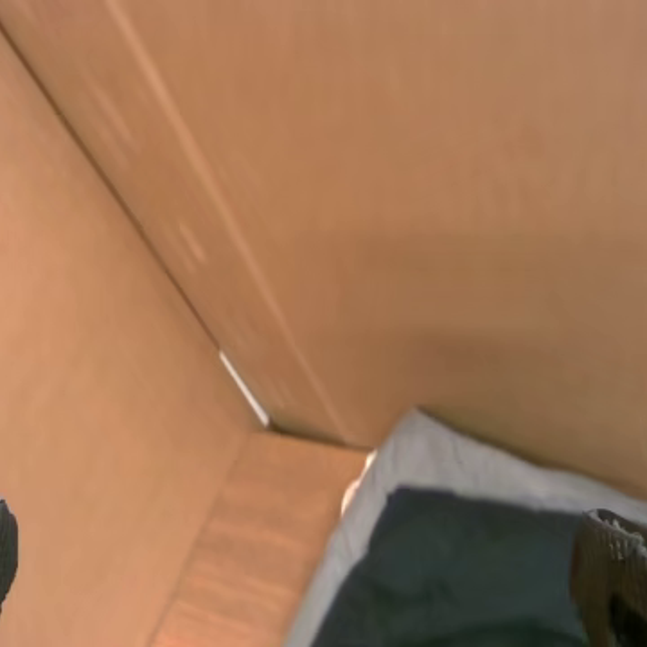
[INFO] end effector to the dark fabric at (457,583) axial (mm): 205
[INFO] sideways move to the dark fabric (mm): 108 right
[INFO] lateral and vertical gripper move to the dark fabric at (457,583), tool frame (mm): 108 right / 257 down
